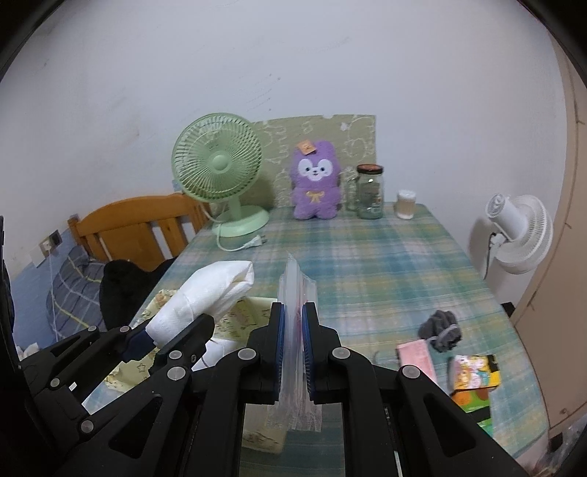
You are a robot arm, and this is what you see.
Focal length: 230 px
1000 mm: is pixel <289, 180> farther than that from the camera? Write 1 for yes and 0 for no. 0
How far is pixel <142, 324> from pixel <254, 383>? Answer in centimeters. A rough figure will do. That's roughly 9 cm.
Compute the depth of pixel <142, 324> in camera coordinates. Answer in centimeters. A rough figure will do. Roughly 11 cm.
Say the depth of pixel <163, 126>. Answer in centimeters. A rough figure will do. I'd say 57 cm.
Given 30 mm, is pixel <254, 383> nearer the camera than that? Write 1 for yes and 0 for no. 0
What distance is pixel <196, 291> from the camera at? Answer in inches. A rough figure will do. Somewhere near 5 in.
